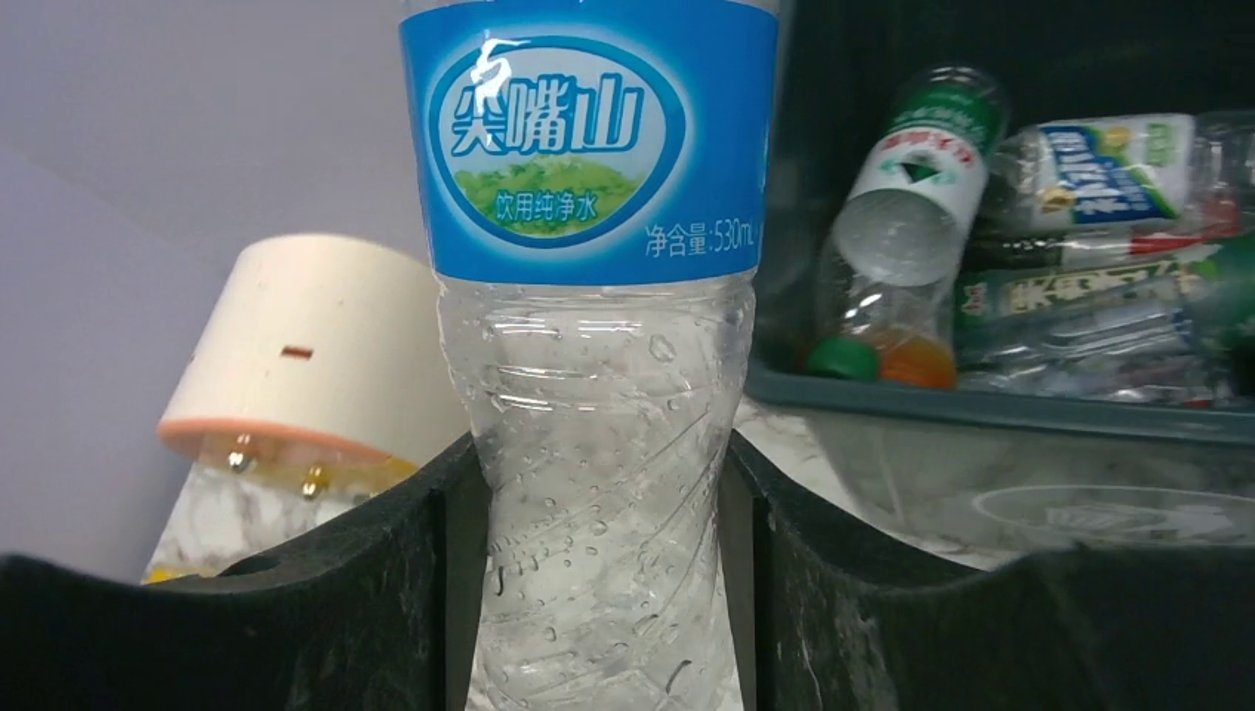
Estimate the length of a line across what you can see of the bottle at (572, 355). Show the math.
Real size ≈ 5.5 cm
Opposite edges: (447, 355), (746, 355)
Apparent size = 746 - 447 = 299 px
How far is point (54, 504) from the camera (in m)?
0.71
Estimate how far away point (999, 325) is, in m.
0.40
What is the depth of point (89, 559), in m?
0.74
